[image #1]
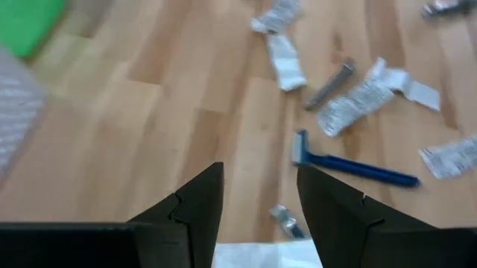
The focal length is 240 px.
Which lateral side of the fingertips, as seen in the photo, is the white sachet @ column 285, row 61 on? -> right
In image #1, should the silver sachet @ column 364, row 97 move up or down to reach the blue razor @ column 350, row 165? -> down
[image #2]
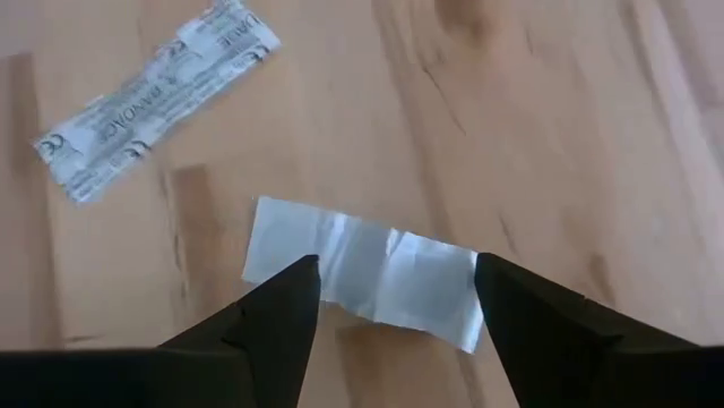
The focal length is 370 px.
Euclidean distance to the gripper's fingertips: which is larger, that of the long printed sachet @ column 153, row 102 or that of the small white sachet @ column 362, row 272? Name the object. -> long printed sachet
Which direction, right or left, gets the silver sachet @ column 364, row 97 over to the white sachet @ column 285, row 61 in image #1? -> left
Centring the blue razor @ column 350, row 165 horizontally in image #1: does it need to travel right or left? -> left
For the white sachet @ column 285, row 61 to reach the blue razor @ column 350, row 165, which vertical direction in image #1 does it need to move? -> down
